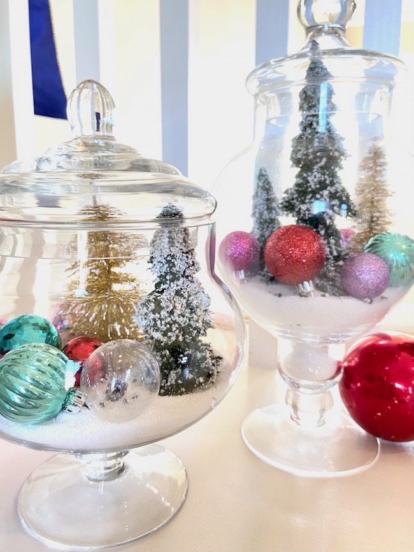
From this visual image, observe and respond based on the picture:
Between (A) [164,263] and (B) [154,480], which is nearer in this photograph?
(A) [164,263]

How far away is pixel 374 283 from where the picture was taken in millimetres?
396

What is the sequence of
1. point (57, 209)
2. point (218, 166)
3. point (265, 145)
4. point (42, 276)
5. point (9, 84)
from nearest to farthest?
point (57, 209) < point (42, 276) < point (265, 145) < point (9, 84) < point (218, 166)

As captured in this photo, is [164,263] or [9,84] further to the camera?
[9,84]

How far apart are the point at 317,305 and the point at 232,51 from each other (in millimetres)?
785

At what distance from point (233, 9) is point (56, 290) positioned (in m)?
0.86

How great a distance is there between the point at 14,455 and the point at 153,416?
234mm

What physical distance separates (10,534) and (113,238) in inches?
9.4

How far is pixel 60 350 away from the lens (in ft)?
1.03

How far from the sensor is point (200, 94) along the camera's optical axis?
728 millimetres

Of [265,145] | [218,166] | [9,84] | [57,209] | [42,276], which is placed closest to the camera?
[57,209]

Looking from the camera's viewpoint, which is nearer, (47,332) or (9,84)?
(47,332)

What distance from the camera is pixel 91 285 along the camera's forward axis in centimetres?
35

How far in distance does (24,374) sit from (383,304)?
0.31 meters

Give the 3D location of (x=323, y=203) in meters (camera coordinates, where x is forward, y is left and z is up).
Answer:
(0.39, -0.10, 0.06)

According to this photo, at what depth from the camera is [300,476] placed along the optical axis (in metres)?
0.43

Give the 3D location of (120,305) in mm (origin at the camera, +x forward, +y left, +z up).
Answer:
(339, 64, -22)

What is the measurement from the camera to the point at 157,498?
39 centimetres

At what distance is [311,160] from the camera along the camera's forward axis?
0.40 metres

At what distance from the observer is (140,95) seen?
2.91 feet

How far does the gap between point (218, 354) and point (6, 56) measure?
52cm

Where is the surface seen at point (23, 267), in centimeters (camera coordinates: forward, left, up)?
(37, 15, 1)

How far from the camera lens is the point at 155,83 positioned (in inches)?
35.9
